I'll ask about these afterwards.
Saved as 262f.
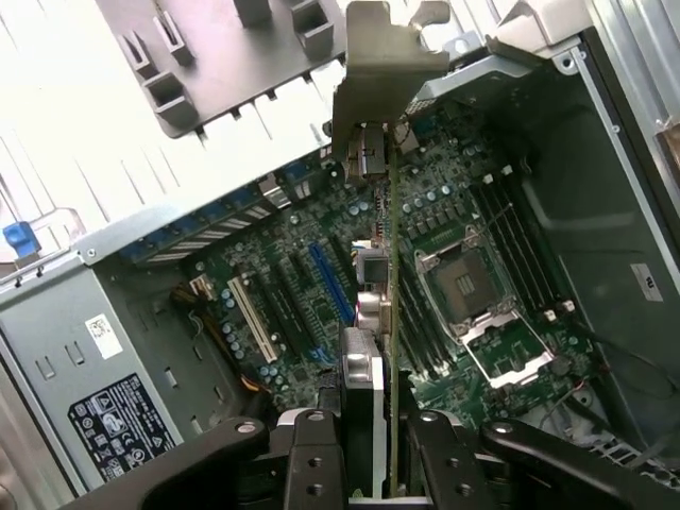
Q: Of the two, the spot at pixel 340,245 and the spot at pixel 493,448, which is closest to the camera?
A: The spot at pixel 493,448.
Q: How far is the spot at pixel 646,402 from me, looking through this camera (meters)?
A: 0.374 metres.
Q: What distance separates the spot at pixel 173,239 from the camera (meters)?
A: 0.290 metres.
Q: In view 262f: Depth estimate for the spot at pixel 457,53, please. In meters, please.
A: 0.267 metres.
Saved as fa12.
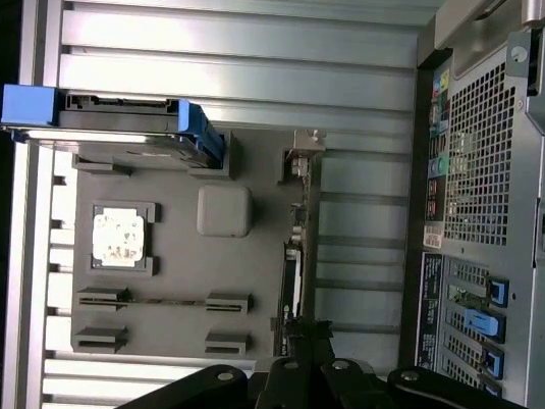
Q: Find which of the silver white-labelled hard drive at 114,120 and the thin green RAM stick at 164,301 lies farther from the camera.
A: The thin green RAM stick.
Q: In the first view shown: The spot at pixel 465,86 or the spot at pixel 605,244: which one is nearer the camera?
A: The spot at pixel 465,86.
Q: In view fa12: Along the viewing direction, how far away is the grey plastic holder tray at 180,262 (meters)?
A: 0.363 metres.
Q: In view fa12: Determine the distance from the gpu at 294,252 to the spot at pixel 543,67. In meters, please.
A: 0.188 metres.
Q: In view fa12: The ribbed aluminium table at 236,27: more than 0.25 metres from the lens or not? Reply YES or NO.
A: YES.
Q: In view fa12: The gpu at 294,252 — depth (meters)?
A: 0.291 metres.
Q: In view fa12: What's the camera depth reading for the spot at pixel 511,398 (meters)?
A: 0.206 metres.
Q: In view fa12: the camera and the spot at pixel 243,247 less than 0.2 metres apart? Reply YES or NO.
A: NO.
